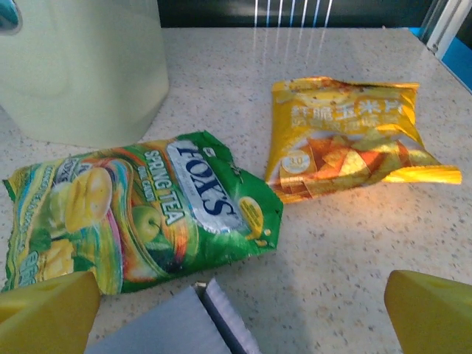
Question: What would a ruler say the green snack bag is, lengthwise?
[A] 90 mm
[B] 27 mm
[C] 49 mm
[D] 163 mm
Answer: [D] 163 mm

Question: What is the distance between the camera and the green snack bag?
[A] 298 mm
[B] 165 mm
Answer: [B] 165 mm

